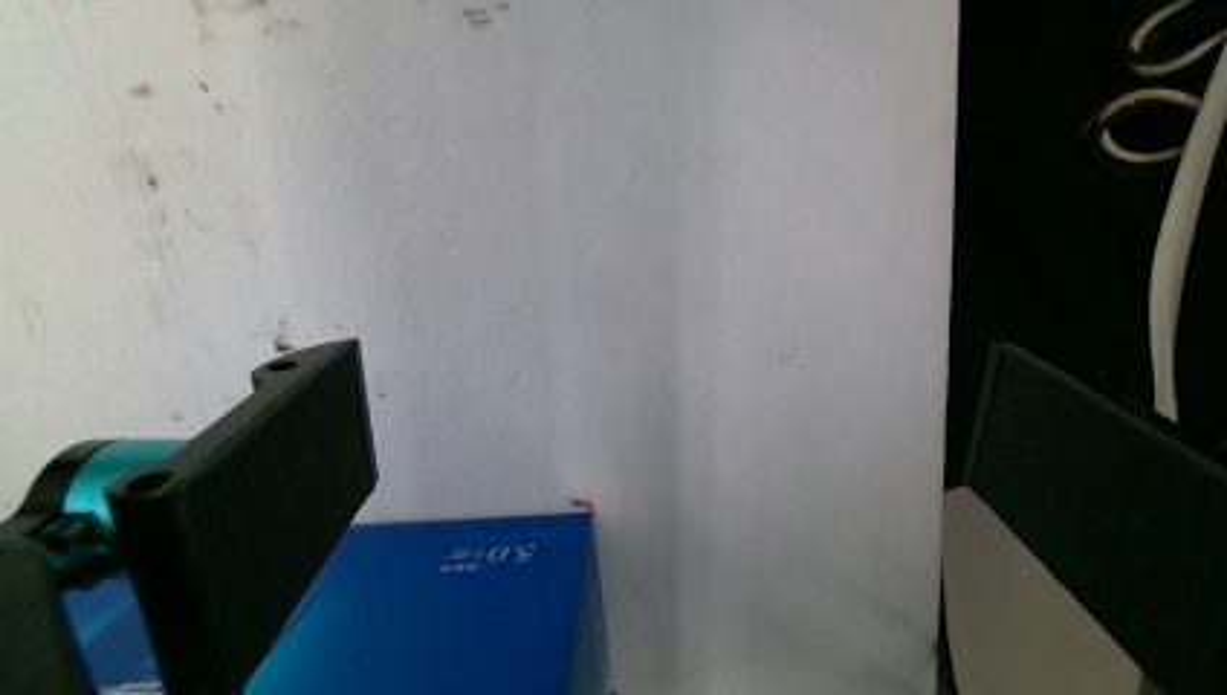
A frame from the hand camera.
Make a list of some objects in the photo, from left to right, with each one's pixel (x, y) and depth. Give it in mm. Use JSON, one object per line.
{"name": "blue box", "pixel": [504, 606], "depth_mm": 207}
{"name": "white cable", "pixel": [1182, 207], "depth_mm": 299}

